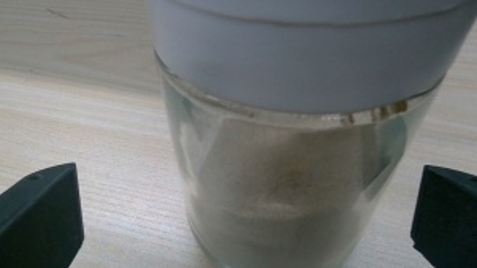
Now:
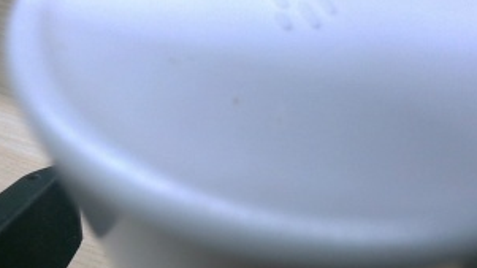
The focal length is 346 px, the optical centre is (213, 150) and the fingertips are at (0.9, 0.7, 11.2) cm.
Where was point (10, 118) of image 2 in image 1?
[44, 91]
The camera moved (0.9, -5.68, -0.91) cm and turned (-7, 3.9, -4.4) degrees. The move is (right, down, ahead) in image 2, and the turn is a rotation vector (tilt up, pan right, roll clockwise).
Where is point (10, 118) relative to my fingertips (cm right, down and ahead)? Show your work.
Same point in image 1: (44, 91)
Lens distortion: small
Without the rotation = (44, 91) rotated by (7, -3.9, 4.4) degrees = (15, 28)
Disparity in y = 28 - 118 = -90 px
Pixels from centre = 28 - 150 = -122 px
Depth = (focal length * move down - pixels from centre * move ahead) / disparity = (346 * (-5.68) - (-122) * (-0.91)) / (-90) = (-1965.28 - 111.02) / (-90) = -2076.3 / (-90) = 23.1 cm
Right of the camera ~ -13.7 cm
Down from the camera ~ -2.2 cm
Offset = (right, down, depth) - fingertips = (-13.7, -2.2, 23.1) - (0.9, 0.7, 11.2) = (-14.6, -2.9, 11.9) cm
Between the fingers? no
